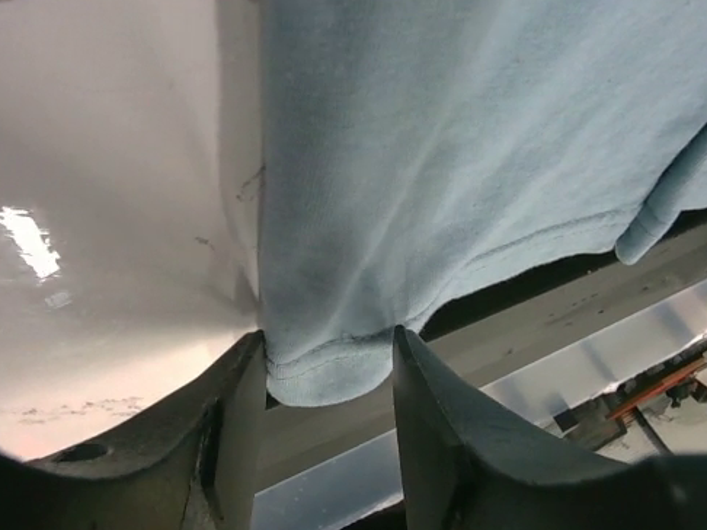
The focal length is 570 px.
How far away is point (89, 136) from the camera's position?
3.20 inches

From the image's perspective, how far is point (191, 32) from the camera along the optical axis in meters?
0.08

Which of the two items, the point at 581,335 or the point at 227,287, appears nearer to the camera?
the point at 227,287

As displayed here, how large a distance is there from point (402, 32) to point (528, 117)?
4.8cm

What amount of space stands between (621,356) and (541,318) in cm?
35.4

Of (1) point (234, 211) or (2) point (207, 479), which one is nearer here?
(2) point (207, 479)

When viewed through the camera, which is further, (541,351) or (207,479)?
(541,351)

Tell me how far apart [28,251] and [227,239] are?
0.123 feet

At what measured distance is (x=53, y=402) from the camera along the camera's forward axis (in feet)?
0.45

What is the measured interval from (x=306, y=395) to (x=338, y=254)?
0.06m

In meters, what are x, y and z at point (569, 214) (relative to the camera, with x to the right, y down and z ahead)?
(0.065, -0.015, 0.174)

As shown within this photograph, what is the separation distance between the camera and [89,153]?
0.08 metres

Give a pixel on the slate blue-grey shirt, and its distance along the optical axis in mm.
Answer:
(469, 109), 108 mm

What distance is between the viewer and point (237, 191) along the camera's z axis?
0.351 ft

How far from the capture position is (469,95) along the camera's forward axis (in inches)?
4.09

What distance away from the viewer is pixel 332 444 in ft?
0.96

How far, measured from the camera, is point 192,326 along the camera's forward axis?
0.461 ft

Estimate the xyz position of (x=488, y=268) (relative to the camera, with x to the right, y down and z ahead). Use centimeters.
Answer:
(4.1, 0.1, 17.6)
